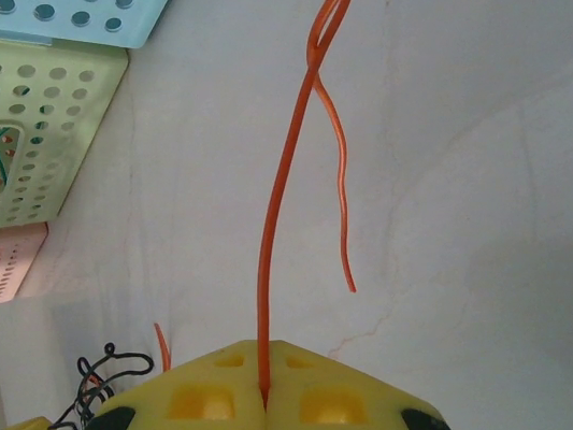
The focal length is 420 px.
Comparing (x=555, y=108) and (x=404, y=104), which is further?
(x=404, y=104)

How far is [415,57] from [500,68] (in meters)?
0.02

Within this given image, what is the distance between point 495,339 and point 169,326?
0.17m

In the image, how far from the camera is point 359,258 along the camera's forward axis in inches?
5.55

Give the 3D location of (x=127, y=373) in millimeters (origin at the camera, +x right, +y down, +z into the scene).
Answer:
(-106, 106, 276)

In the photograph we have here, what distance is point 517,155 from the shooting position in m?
0.10

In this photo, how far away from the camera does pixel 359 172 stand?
0.14 m

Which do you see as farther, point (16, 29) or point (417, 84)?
point (16, 29)

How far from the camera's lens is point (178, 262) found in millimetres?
220

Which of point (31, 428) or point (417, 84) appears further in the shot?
point (31, 428)

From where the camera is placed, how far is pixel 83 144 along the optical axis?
0.28 m

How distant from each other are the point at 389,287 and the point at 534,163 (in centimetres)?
5.4

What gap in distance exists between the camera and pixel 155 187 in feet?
0.76

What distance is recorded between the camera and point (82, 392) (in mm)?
330

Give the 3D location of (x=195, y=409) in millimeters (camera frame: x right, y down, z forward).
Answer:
(-16, 34, 73)

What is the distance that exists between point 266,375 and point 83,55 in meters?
0.21

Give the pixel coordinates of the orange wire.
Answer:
(280, 189)

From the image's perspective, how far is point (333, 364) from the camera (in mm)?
80
